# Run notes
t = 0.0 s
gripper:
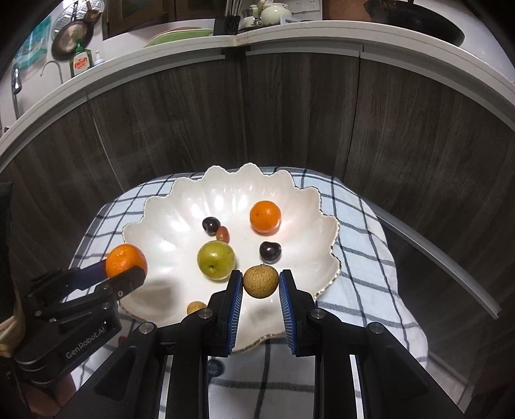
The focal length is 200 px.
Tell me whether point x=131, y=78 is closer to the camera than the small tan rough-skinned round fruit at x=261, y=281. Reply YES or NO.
NO

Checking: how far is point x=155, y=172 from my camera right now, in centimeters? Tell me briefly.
50.6 centimeters from the camera.

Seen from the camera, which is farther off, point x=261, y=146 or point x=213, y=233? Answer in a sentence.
Point x=261, y=146 is deeper.

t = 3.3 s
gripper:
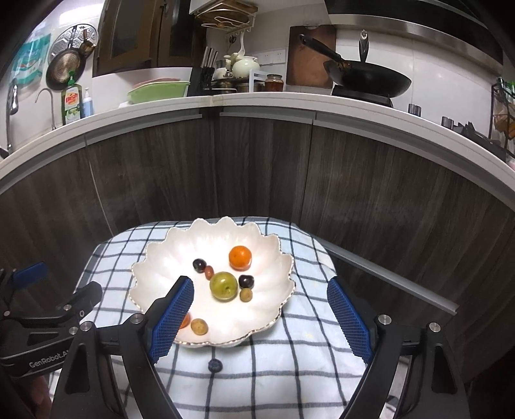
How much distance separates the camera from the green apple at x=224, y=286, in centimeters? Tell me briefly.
Estimated at 30.7 centimeters.

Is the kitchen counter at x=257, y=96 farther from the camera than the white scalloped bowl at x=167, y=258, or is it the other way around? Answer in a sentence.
The kitchen counter is the more distant one.

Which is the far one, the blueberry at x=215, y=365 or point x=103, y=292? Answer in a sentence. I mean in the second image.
Point x=103, y=292 is more distant.

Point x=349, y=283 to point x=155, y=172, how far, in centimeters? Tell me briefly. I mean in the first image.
Roughly 55.1 centimeters in a straight line.

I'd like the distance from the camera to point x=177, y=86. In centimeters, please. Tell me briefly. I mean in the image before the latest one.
40.4 centimeters.

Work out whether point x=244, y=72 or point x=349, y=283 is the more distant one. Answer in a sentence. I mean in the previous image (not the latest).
Point x=244, y=72 lies farther out.

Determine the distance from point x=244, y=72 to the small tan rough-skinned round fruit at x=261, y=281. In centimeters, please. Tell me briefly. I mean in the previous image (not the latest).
roughly 60.8 centimeters

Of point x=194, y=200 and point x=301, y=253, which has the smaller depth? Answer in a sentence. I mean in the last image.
It looks like point x=301, y=253 is nearer.

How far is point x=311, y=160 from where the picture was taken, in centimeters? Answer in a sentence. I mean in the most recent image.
The depth is 47.4 centimeters.

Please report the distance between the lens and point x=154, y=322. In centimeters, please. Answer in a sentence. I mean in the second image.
I'd estimate 7.0 centimeters.

